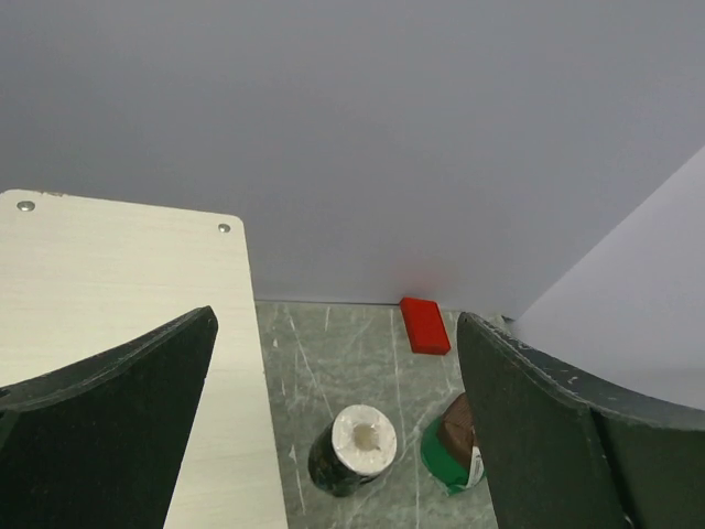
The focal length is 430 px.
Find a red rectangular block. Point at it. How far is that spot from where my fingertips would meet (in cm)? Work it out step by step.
Where the fingertips would meet: at (333, 318), depth ≈ 14.9 cm
Red rectangular block: at (424, 325), depth ≈ 92.0 cm
Forward = object depth - fingertip depth = 92.0 - 14.9 = 77.1 cm
Right of the fingertips ≈ 16.3 cm
Down from the fingertips ≈ 10.7 cm
Straight-line distance = √(forward² + right² + down²) = √(77.1² + 16.3² + 10.7²) = 79.5 cm
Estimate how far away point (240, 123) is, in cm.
56.0
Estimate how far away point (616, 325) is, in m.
0.879
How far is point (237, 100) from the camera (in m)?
0.535
